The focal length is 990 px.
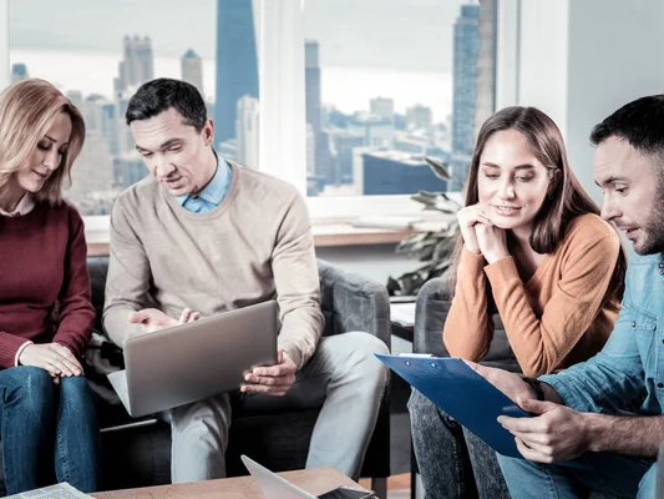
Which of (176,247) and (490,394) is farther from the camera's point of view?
(176,247)

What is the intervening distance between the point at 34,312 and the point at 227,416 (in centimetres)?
57

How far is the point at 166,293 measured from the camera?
2.76m

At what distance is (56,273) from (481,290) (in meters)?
1.10

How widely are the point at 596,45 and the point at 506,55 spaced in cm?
48

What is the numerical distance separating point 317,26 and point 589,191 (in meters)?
1.18

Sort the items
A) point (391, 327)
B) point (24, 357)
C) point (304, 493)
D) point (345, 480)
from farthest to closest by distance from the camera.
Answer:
point (391, 327)
point (24, 357)
point (345, 480)
point (304, 493)

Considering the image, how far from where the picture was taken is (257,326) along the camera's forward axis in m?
2.29

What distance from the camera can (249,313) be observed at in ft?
7.38

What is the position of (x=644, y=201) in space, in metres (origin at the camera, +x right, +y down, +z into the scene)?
(0.58, -0.09, 1.85)

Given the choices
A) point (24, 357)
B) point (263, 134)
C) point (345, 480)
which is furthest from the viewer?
point (263, 134)

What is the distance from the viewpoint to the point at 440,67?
12.7 ft

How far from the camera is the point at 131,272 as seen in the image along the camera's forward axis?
107 inches

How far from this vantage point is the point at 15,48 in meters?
3.37

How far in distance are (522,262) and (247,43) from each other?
1.64 meters

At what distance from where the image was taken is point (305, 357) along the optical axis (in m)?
2.57

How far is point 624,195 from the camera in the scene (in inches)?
73.9

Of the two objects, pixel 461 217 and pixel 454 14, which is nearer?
pixel 461 217

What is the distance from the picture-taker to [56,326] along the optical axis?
2.71m

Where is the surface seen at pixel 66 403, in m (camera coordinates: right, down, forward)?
(-0.62, 0.36, 2.32)

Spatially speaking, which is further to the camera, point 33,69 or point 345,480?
point 33,69

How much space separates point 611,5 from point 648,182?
1639 mm

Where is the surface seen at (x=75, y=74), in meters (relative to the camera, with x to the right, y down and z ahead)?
(-0.89, -0.61, 3.46)
